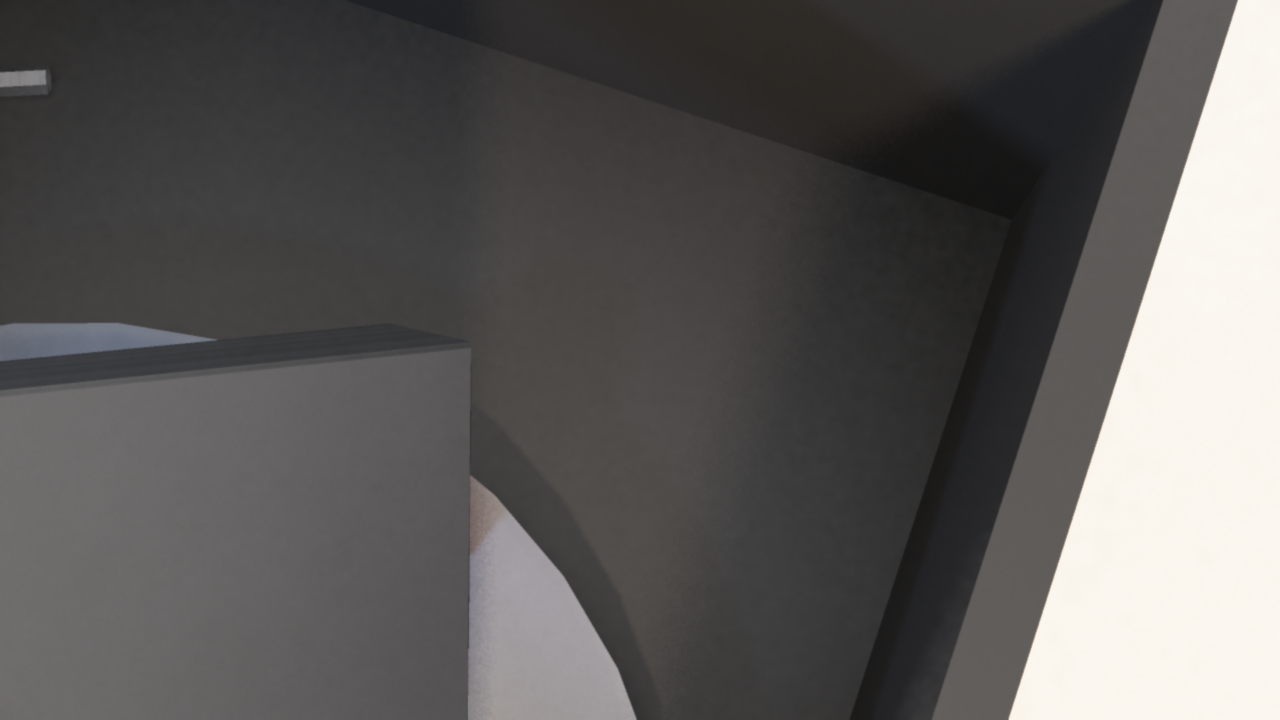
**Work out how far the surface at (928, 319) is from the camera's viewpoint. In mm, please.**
746 mm

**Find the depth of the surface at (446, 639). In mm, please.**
566 mm

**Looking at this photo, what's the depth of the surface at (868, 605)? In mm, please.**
738 mm

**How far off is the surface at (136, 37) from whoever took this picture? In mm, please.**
753 mm

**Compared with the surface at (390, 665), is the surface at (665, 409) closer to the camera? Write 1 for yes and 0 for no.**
0

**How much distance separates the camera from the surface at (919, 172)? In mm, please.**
733 mm

